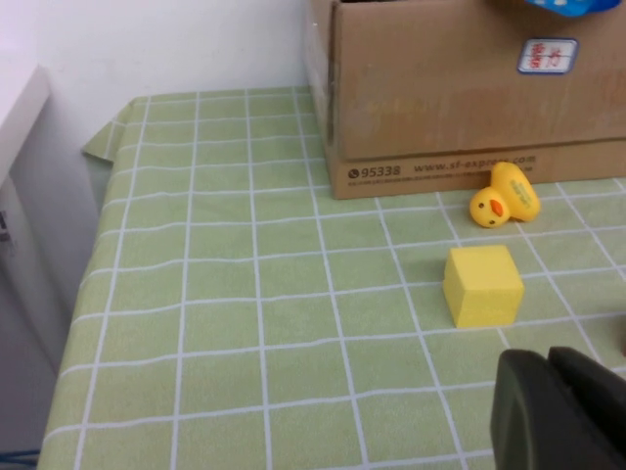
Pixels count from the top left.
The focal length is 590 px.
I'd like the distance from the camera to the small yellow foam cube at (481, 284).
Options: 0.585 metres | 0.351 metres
0.351 metres
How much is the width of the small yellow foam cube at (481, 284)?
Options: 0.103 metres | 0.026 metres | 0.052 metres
0.052 metres
